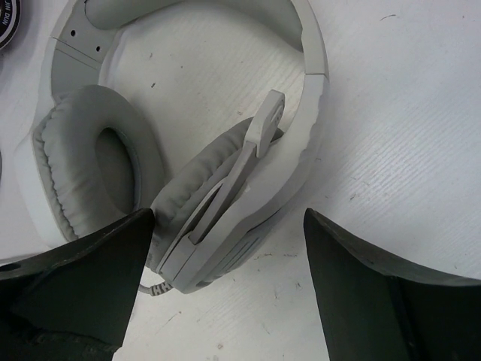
With only rightward moves allowed in the camera's view, which of the grey ear cup @ <99, 162> or the headphones @ <214, 210> should be moved to close the gap between them?
Answer:
the grey ear cup
If a scanner read the photo column by column starting from the left, which would it reach first: the headphones @ <214, 210> or the grey ear cup @ <99, 162>?
Answer:
the grey ear cup
